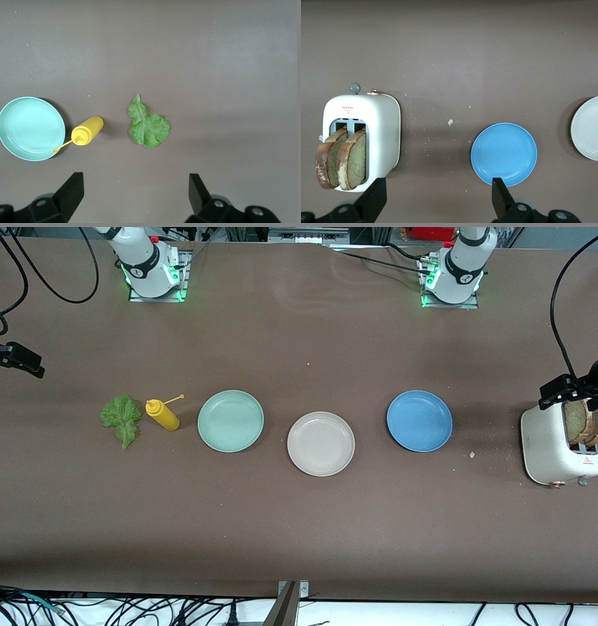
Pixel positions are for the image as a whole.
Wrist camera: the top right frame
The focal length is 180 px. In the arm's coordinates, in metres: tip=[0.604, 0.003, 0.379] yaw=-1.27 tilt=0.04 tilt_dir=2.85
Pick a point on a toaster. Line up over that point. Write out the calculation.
Toaster: pixel (371, 134)
Spot straight below the gripper: (450, 118)
Error right in the image ≈ -0.169 m
Error up in the image ≈ -0.007 m
Image right, in the arm's axes = (cos(yaw), sin(yaw)) = (cos(-1.27), sin(-1.27)) = (0.296, -0.955)
Image up, in the arm's axes = (-sin(yaw), cos(yaw)) = (0.955, 0.296)
Move = error right × image right + error up × image up = -0.169 × (0.296, -0.955) + (-0.007) × (0.955, 0.296) = (-0.057, 0.159) m
Target = tip + move = (0.604, 0.003) + (-0.057, 0.159) = (0.547, 0.162) m
Length of the move = √((-0.057)² + 0.159²) = 0.169 m
Lined up before moving (within 0.02 m)? 0.169 ≥ 0.02, so no
